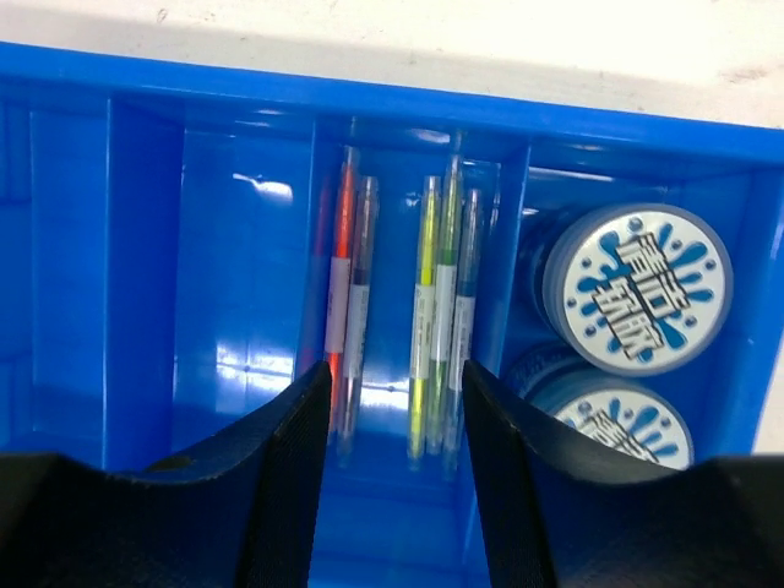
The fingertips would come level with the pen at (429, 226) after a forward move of 9.7 centimetres.
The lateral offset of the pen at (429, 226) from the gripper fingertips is 1.5 centimetres right.
